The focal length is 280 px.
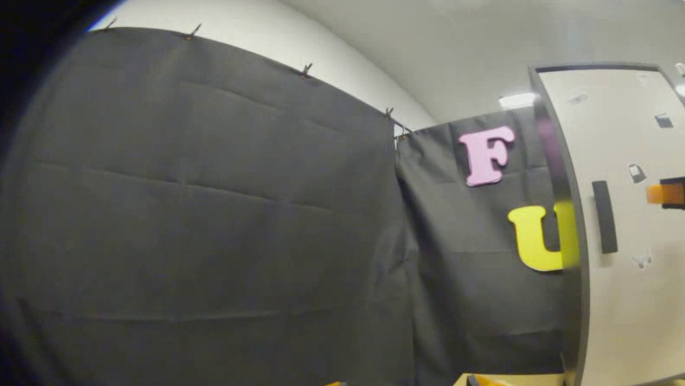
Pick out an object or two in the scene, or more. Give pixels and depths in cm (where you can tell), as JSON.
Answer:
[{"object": "handle", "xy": [604, 217], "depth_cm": 30.0}, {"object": "door", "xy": [643, 268]}]

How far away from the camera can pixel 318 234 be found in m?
0.881

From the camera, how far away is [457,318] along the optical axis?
0.901 metres

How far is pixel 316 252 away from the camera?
33.50 inches

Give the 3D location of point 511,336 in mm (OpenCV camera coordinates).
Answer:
(612, 594, 750)

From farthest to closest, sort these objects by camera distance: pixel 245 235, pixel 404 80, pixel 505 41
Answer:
pixel 404 80
pixel 505 41
pixel 245 235

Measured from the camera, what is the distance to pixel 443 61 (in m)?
2.116

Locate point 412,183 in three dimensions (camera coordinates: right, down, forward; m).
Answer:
(0.322, -0.057, 1.264)

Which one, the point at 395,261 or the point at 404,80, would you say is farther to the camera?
the point at 404,80

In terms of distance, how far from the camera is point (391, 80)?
2.431 metres

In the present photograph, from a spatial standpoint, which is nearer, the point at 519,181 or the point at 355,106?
the point at 519,181

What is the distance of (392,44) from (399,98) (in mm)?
606

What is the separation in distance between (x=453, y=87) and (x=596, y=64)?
228.3 cm

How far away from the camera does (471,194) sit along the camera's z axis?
3.614 ft

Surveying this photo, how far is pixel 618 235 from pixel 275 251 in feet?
2.651

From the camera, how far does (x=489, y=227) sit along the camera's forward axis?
0.990m

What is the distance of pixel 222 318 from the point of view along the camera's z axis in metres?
0.572

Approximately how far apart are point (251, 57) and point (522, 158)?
1.203 meters
